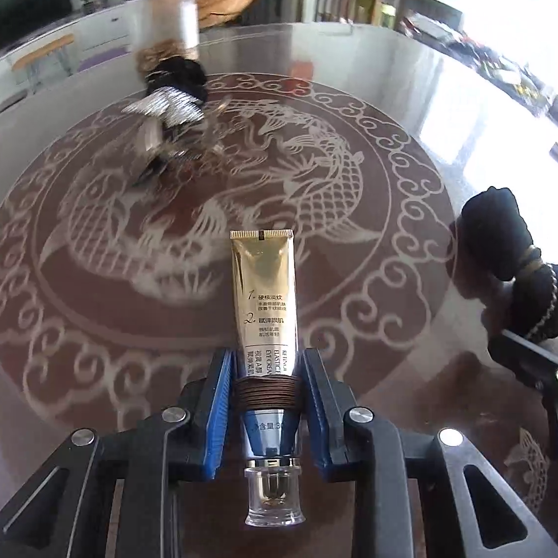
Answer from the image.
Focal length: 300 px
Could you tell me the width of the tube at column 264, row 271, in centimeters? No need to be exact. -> Probably around 2 cm.
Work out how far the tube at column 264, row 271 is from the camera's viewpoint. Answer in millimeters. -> The camera is 121 mm from the tube at column 264, row 271.
